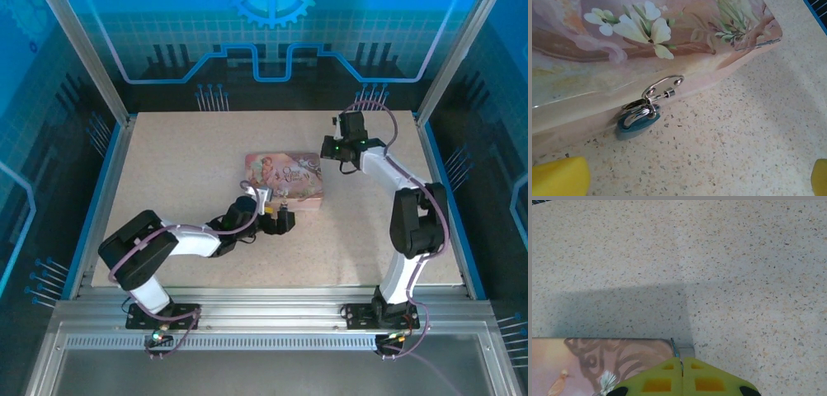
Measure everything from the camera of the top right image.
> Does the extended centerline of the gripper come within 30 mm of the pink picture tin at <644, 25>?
No
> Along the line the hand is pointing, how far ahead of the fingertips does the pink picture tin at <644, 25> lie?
1.3 in
